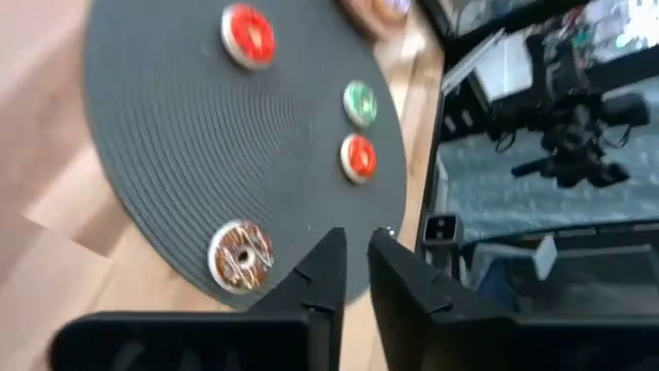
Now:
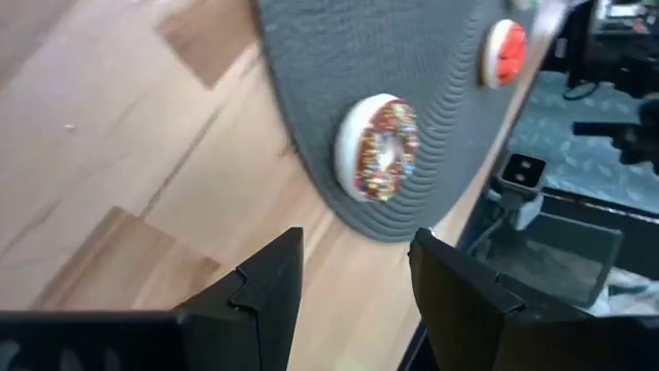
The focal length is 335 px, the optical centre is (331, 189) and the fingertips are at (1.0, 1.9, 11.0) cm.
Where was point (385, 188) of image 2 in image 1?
[248, 280]
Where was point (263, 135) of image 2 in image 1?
[152, 273]
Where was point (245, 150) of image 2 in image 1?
[141, 284]
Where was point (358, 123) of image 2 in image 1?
[214, 246]
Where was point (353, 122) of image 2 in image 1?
[212, 246]
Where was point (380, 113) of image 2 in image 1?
[225, 236]
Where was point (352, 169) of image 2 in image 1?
[217, 275]
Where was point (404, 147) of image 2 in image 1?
[258, 250]
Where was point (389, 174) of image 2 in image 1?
[250, 271]
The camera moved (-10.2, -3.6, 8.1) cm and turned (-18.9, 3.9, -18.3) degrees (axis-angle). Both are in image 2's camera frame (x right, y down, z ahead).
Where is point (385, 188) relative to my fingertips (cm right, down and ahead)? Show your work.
Match in image 1: (248, 280)
Lens distortion: small
Corrected for the turn = (248, 280) rotated by (18.9, -3.9, 18.3) degrees = (219, 136)
Disparity in x = 219 - 385 = -166 px
Pixels from centre = 219 - 331 = -112 px
Depth = (focal length * move right - pixels from centre * move ahead) / disparity = (335 * (-10.2) - (-112) * 8.1) / (-166) = (-3417 - (-907.2)) / (-166) = -2509.8 / (-166) = 15.1 cm
Right of the camera = (x - centre x) * depth / focal length = (385 - 331) * 15.1 / 335 = 2.4 cm
Down from the camera = (y - centre y) * depth / focal length = (188 - 189) * 15.1 / 335 = 0.0 cm
From the fingertips = (right, down, depth) - fingertips = (2.4, 0.0, 15.1) - (1.0, 1.9, 11.0) = (1.4, -1.9, 4.1) cm
Would closing now pinch that exact spot? no
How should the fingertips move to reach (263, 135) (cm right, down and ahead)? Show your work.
Match in image 1: (152, 273)
Lens distortion: small
Corrected for the turn = (152, 273) rotated by (18.9, -3.9, 18.3) degrees = (121, 97)
Disparity in x = 121 - 263 = -142 px
Pixels from centre = 121 - 331 = -210 px
Depth = (focal length * move right - pixels from centre * move ahead) / disparity = (335 * (-10.2) - (-210) * 8.1) / (-142) = (-3417 - (-1701)) / (-142) = -1716 / (-142) = 12.1 cm
Right of the camera = (x - centre x) * depth / focal length = (263 - 331) * 12.1 / 335 = -2.5 cm
Down from the camera = (y - centre y) * depth / focal length = (135 - 189) * 12.1 / 335 = -2.0 cm
From the fingertips = (right, down, depth) - fingertips = (-2.5, -2.0, 12.1) - (1.0, 1.9, 11.0) = (-3.5, -3.9, 1.1) cm
Would closing now pinch that exact spot? no
